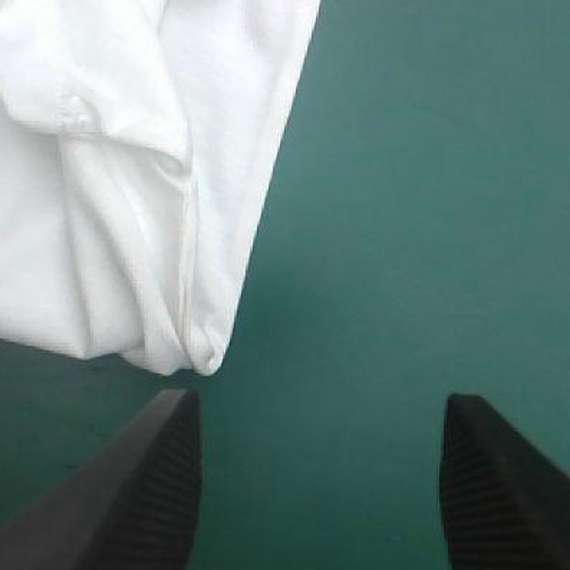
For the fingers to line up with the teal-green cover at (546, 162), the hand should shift 8.8 cm right.
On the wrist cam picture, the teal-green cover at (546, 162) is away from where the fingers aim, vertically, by 1.0 cm up.
